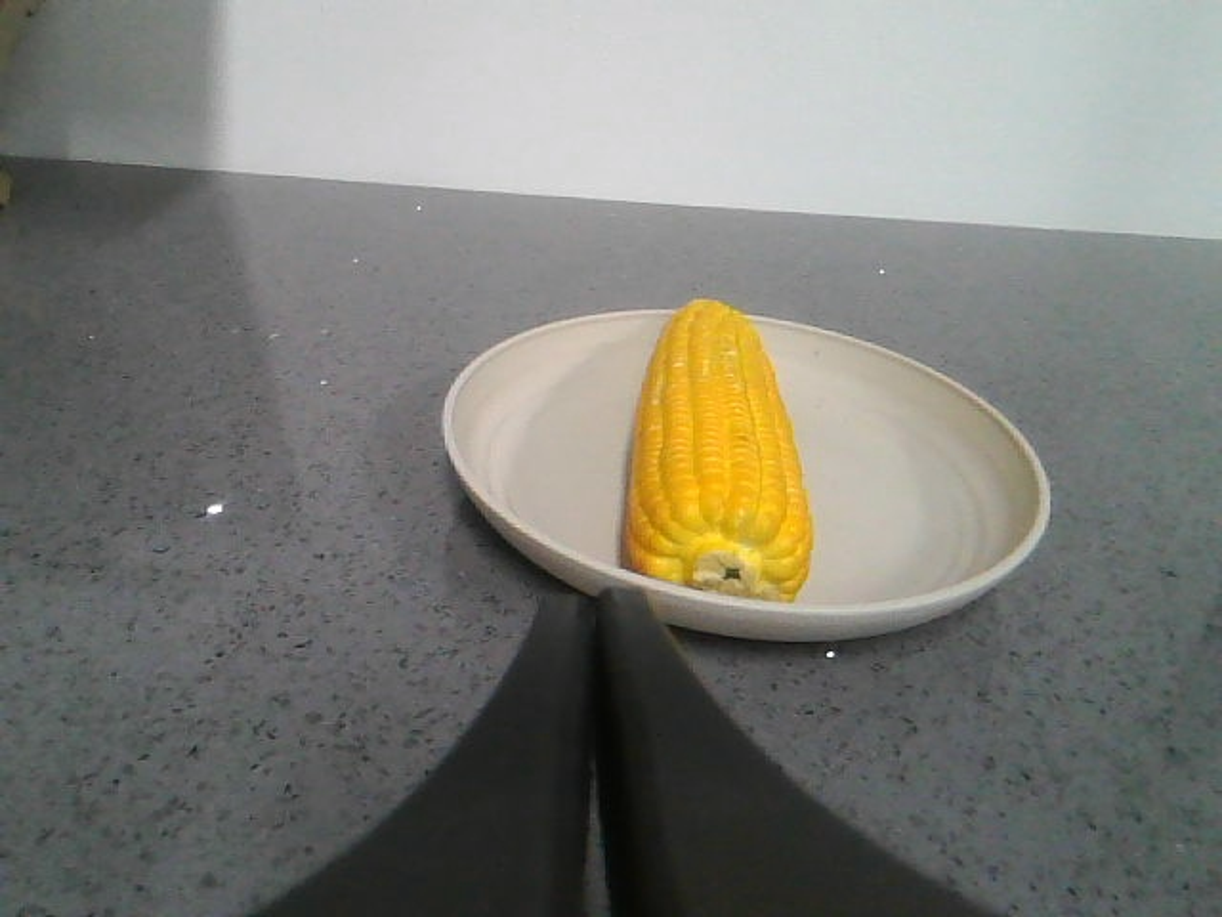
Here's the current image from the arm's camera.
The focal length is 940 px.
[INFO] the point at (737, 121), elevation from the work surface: 2.2 inches.
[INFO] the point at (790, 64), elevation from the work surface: 3.7 inches.
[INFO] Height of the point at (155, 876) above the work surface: 0.0 inches.
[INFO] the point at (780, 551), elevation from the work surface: 1.4 inches.
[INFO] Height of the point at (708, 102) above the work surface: 2.6 inches.
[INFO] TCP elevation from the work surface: 3.6 inches.
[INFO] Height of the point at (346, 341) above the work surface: 0.0 inches.
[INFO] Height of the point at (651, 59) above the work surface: 3.6 inches.
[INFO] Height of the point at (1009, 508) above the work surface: 0.8 inches.
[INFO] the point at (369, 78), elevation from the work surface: 2.6 inches.
